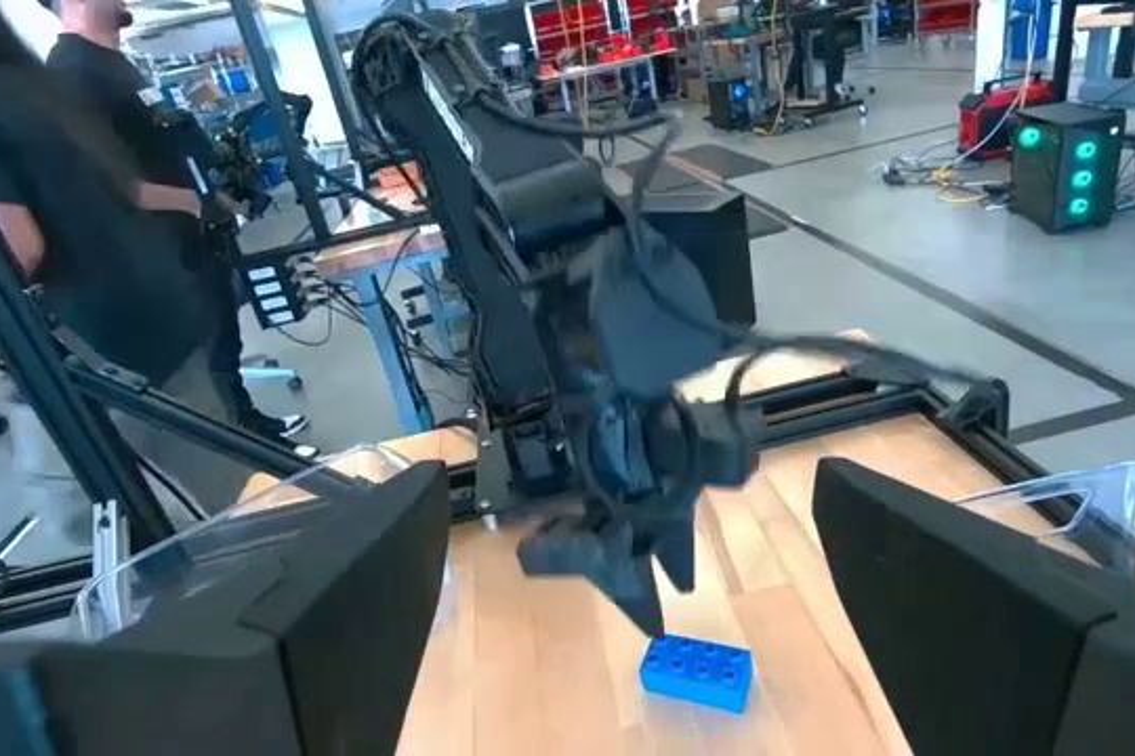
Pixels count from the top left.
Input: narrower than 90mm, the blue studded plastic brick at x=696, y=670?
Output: yes
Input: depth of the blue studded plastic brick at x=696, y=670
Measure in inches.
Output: Maybe 16.6in.
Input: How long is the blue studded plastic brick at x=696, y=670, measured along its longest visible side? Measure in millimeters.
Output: around 67mm
